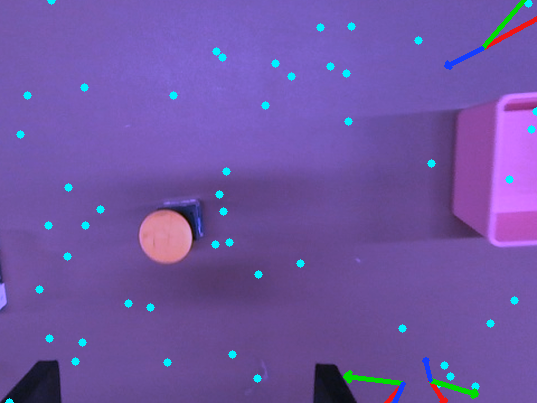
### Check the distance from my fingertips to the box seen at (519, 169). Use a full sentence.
The box seen at (519, 169) lies roughly 14.1 inches from the fingertips.

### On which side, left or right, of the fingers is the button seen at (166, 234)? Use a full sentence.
The button seen at (166, 234) lies to the gripper's left.

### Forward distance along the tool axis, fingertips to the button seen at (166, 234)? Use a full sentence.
Measured along the approach axis, the fingertips are short of the button seen at (166, 234) by 6.0 inches.

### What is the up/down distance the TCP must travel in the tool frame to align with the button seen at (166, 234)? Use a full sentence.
The TCP, moving up or down in the tool frame to center on the button seen at (166, 234), needs to go 1.2 inches up.

